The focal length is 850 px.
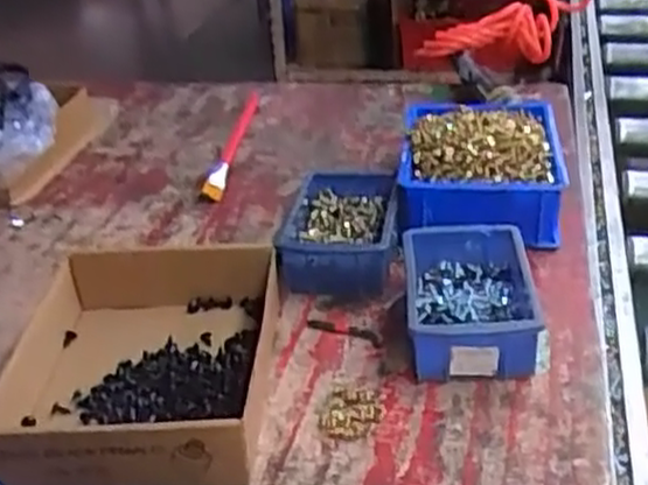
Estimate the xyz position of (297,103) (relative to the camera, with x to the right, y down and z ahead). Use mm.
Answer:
(-35, -180, 1101)

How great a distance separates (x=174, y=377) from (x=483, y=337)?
0.228m

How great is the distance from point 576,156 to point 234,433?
56.9cm

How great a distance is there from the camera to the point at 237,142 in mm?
1038

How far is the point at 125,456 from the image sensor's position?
534 mm

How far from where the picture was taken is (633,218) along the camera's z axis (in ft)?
3.265

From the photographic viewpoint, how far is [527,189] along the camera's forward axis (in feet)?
2.443

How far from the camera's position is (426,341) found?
60.3 centimetres

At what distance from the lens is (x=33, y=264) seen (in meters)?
0.825

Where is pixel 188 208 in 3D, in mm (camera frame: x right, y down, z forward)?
(-142, -36, 895)

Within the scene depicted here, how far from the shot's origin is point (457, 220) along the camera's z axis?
72.6 cm

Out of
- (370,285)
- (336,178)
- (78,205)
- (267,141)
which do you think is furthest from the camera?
(267,141)

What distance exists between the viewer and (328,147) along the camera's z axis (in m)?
1.044

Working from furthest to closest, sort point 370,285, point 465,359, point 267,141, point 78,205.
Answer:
1. point 267,141
2. point 78,205
3. point 370,285
4. point 465,359

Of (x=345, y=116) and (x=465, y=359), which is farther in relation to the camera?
(x=345, y=116)

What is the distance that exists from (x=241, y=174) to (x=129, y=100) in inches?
12.03

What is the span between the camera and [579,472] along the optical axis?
0.538 m

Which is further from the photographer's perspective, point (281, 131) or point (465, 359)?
point (281, 131)

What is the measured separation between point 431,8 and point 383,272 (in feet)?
6.472

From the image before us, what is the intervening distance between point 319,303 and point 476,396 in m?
0.172

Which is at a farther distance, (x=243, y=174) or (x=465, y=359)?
(x=243, y=174)

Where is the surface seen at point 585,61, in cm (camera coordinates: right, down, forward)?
(40.0, -27.7, 129.1)

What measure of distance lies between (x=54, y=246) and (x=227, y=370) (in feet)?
0.956
